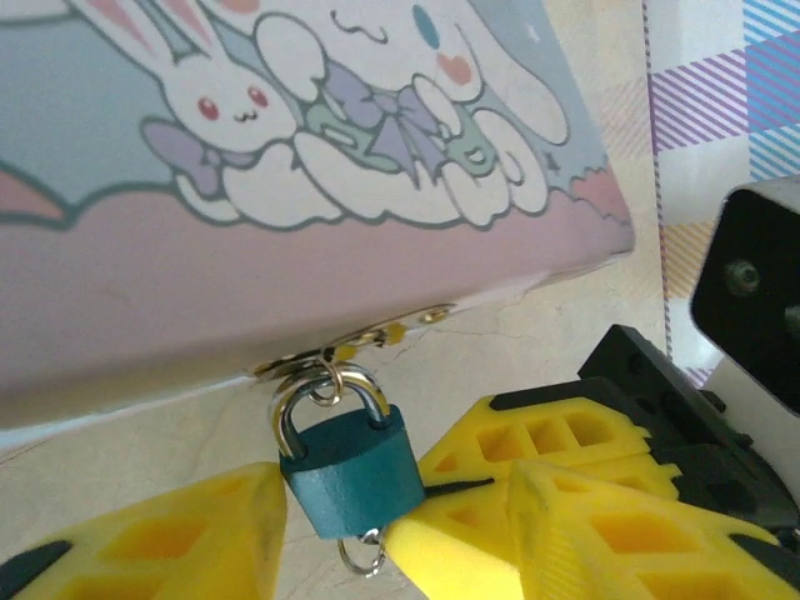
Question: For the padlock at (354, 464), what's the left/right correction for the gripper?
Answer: Left 0.8 centimeters.

